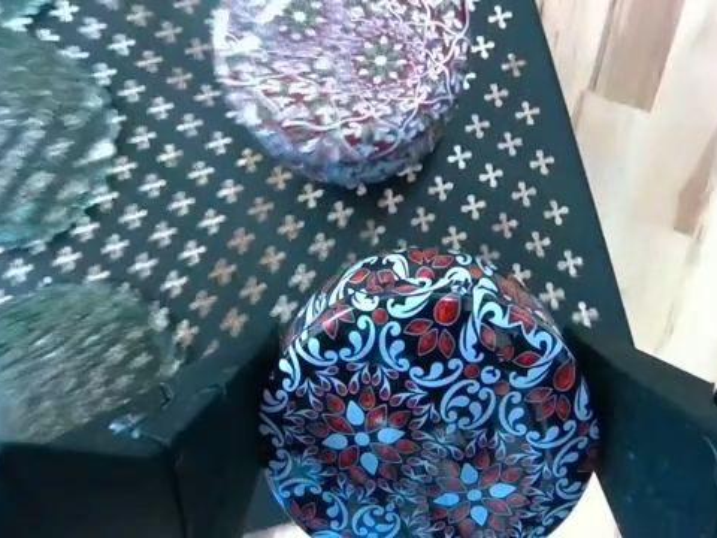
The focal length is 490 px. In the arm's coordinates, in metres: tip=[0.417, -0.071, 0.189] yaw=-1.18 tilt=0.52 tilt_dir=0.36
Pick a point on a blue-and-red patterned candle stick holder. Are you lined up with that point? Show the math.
Blue-and-red patterned candle stick holder: at (427, 402)
Where the gripper would land: (423, 358)
Error right in the picture ≈ -0.002 m
Error up in the picture ≈ -0.008 m
Picture right, in the arm's axes = (cos(yaw), sin(yaw)) = (cos(-1.18), sin(-1.18)) = (0.381, -0.925)
Picture up, in the arm's axes = (-sin(yaw), cos(yaw)) = (0.925, 0.381)
Move = error right · picture right + error up · picture up = -0.002 · (0.381, -0.925) + (-0.008) · (0.925, 0.381) = (-0.008, -0.001) m
New position = tip + move = (0.417, -0.071) + (-0.008, -0.001) = (0.409, -0.072) m
Length of the move = √((-0.008)² + (-0.001)²) = 0.008 m
Lined up (within 0.02 m)? 0.008 < 0.02, so yes
